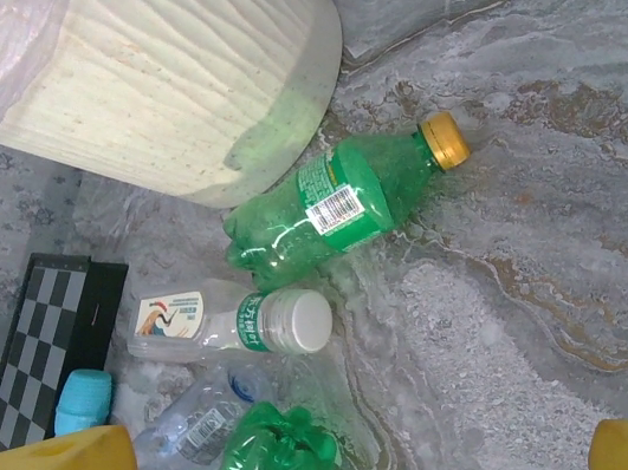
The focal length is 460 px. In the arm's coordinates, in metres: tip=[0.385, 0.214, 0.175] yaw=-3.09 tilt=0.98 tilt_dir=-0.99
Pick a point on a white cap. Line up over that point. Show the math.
White cap: at (300, 319)
Going straight down, the gripper lands at: (571, 439)
Error right in the picture: about -0.129 m
Error up in the picture: about 0.072 m
Picture right, in the arm's axes = (cos(yaw), sin(yaw)) = (cos(-3.09), sin(-3.09)) = (-0.999, -0.052)
Picture up, in the arm's axes = (-sin(yaw), cos(yaw)) = (0.052, -0.999)
Move = error right * picture right + error up * picture up = -0.129 * (-0.999, -0.052) + 0.072 * (0.052, -0.999) = (0.133, -0.065) m
Target = tip + move = (0.385, 0.214) + (0.133, -0.065) = (0.518, 0.149) m
Distance to move = sqrt(0.133^2 + (-0.065)^2) = 0.148 m
Lined up before moving (within 0.02 m)? 0.148 >= 0.02, so no
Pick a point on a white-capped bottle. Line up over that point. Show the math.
White-capped bottle: at (182, 324)
Going straight down, the gripper lands at: (571, 439)
Error right in the picture: about -0.218 m
Error up in the picture: about 0.079 m
Picture right, in the arm's axes = (cos(yaw), sin(yaw)) = (cos(-3.09), sin(-3.09)) = (-0.999, -0.052)
Picture up, in the arm's axes = (-sin(yaw), cos(yaw)) = (0.052, -0.999)
Move = error right * picture right + error up * picture up = -0.218 * (-0.999, -0.052) + 0.079 * (0.052, -0.999) = (0.222, -0.068) m
Target = tip + move = (0.385, 0.214) + (0.222, -0.068) = (0.607, 0.146) m
Distance to move = sqrt(0.222^2 + (-0.068)^2) = 0.232 m
Lined up before moving (within 0.02 m)? 0.232 >= 0.02, so no
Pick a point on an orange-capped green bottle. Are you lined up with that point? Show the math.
Orange-capped green bottle: at (358, 191)
Going straight down, the gripper lands at: (571, 439)
Error right in the picture: about -0.073 m
Error up in the picture: about 0.131 m
Picture right, in the arm's axes = (cos(yaw), sin(yaw)) = (cos(-3.09), sin(-3.09)) = (-0.999, -0.052)
Picture up, in the arm's axes = (-sin(yaw), cos(yaw)) = (0.052, -0.999)
Move = error right * picture right + error up * picture up = -0.073 * (-0.999, -0.052) + 0.131 * (0.052, -0.999) = (0.080, -0.127) m
Target = tip + move = (0.385, 0.214) + (0.080, -0.127) = (0.465, 0.087) m
Distance to move = sqrt(0.080^2 + (-0.127)^2) = 0.150 m
Lined up (within 0.02 m)? 0.150 >= 0.02, so no
